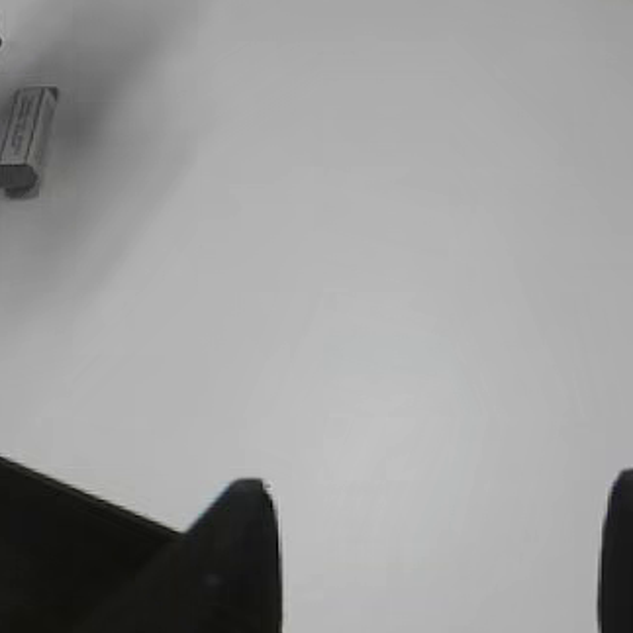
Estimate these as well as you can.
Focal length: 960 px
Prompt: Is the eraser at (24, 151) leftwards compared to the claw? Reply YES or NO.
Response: YES

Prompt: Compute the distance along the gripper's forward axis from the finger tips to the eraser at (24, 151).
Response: 0.333 metres along the approach axis.

